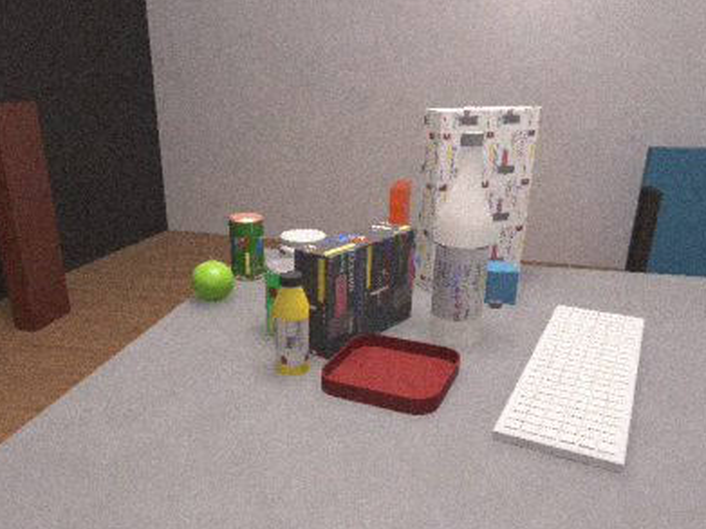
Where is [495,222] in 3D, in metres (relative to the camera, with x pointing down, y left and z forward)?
(-0.073, -0.257, 1.125)

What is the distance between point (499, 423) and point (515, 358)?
20.9 centimetres

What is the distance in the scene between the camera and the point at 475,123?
1.052 metres

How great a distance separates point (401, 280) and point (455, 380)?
0.213 meters

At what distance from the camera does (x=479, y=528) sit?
52.9 cm

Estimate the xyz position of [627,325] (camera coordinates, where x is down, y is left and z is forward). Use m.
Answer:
(0.096, -0.417, 0.945)

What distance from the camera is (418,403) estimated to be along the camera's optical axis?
2.315ft

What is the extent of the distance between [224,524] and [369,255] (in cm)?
45.2

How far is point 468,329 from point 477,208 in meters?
0.177

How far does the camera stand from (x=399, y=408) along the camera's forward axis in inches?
28.10

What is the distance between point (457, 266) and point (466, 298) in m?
0.051

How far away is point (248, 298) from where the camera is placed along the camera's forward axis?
3.536 feet

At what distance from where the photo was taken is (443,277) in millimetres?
882

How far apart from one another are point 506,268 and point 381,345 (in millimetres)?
314

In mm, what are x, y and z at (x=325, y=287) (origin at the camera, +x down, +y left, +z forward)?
(33, 37, 816)

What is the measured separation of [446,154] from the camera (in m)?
1.046

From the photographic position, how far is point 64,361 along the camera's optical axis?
2.552 m

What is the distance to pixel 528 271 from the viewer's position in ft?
4.121
